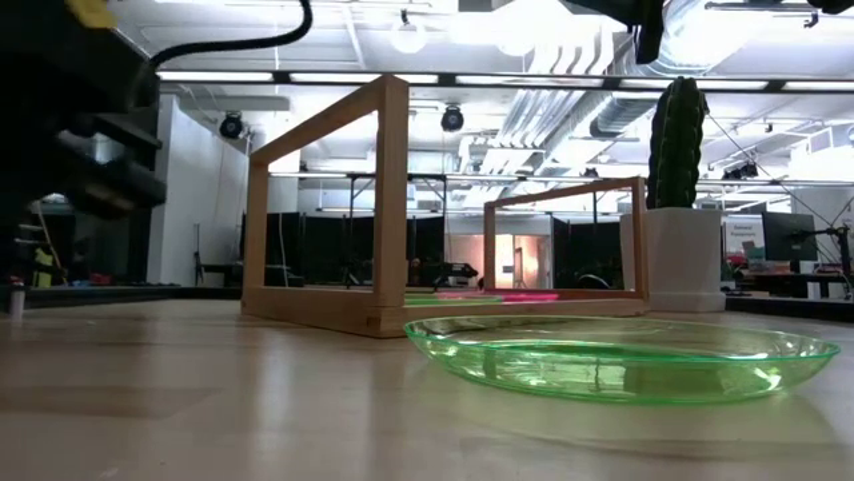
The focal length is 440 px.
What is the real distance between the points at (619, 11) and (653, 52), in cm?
5.4
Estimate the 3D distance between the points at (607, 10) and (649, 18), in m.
0.047
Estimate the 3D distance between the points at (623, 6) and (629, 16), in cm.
1.1
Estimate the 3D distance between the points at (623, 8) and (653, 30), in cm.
3.5
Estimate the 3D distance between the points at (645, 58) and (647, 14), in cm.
4.0
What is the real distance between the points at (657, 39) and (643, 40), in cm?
1.2
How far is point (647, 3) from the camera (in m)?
0.414
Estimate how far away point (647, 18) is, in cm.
42.3
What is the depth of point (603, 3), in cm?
40.9
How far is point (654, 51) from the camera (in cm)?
42.4
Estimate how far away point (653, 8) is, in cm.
41.6
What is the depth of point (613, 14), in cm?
41.1
